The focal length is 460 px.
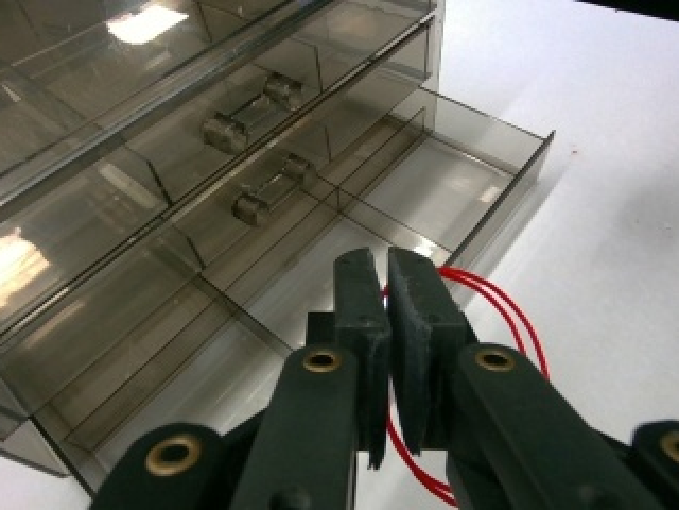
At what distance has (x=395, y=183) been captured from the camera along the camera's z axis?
245 millimetres

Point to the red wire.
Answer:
(523, 315)

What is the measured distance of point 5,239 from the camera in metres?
0.11

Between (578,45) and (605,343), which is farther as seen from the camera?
(578,45)

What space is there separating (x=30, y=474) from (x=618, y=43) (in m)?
0.40

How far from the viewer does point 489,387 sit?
64 mm

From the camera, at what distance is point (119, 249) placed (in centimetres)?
13.8

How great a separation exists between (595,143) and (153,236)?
23.3cm

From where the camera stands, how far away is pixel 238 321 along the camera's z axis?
202 millimetres

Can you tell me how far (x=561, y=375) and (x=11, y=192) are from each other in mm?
186

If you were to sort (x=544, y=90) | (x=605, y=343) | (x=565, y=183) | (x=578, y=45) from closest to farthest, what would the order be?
(x=605, y=343)
(x=565, y=183)
(x=544, y=90)
(x=578, y=45)

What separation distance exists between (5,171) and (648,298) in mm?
230

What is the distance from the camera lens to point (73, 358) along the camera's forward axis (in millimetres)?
144

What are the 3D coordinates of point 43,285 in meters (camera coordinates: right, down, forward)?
(-0.080, 0.008, 0.124)

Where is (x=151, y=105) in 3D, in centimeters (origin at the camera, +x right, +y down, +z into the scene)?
(-5.0, -4.0, 12.3)

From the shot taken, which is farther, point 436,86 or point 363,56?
point 436,86

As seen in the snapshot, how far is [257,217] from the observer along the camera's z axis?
16.5 centimetres

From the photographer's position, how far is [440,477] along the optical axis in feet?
0.52
